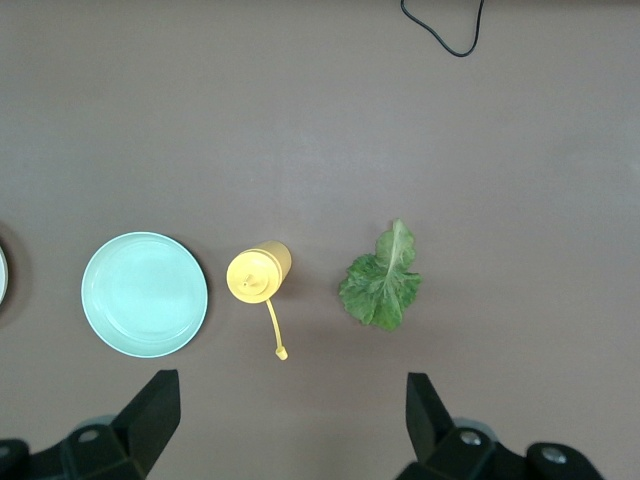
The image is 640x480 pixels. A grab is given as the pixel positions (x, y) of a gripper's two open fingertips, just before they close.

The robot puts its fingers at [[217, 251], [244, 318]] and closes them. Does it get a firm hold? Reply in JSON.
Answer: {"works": false, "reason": "slips"}

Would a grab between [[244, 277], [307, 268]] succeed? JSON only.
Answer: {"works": false, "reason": "finger_hits_object"}

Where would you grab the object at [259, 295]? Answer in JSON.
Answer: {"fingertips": [[235, 247], [277, 301]]}

